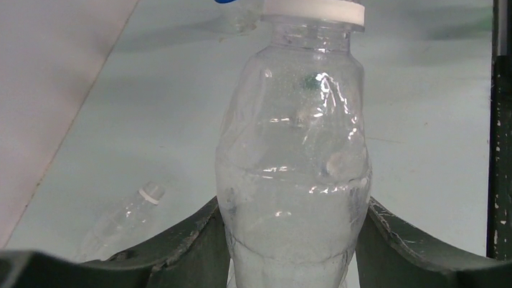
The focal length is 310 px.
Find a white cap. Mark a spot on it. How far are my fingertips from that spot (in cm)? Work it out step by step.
Where the fingertips would meet: at (296, 194), depth ~ 14.9 cm
White cap: at (297, 6), depth ~ 8.3 cm
Ahead = object depth - fingertip depth = 8.3 - 14.9 = -6.6 cm
Right of the fingertips ~ 0.2 cm
Down from the fingertips ~ -5.9 cm
Distance = sqrt(ahead**2 + right**2 + down**2) = sqrt((-6.6)**2 + 0.2**2 + (-5.9)**2) = 8.9 cm
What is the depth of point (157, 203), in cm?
42.3
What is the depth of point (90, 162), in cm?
53.7
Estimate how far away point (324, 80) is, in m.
0.087
